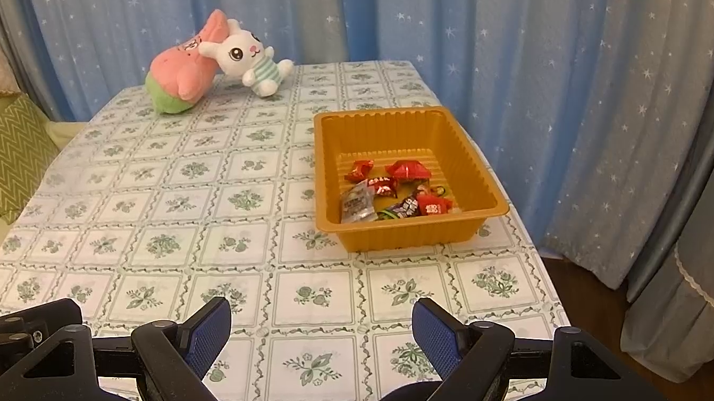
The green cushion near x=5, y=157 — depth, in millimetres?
1075 mm
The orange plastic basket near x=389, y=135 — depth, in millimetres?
610 mm
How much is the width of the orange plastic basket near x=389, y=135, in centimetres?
21.2 cm
